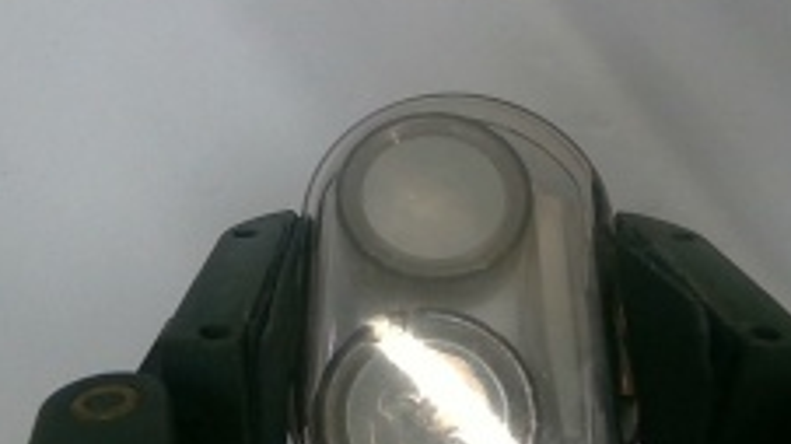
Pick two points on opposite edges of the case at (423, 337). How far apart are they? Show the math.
Physical span ~ 3.4 cm
Edge pixels: (306, 337), (610, 337)
Span in the image = 610 - 306 = 304 px
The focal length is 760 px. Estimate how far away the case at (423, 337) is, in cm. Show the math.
Depth = focal length * physical span / span in the image = 760 * 3.4 / 304 = 8.5 cm
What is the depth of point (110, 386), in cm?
7.2
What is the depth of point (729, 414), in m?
0.072
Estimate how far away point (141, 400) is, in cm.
7.0
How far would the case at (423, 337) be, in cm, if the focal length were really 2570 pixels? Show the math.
Depth = focal length * physical span / span in the image = 2570 * 3.4 / 304 = 28.7 cm
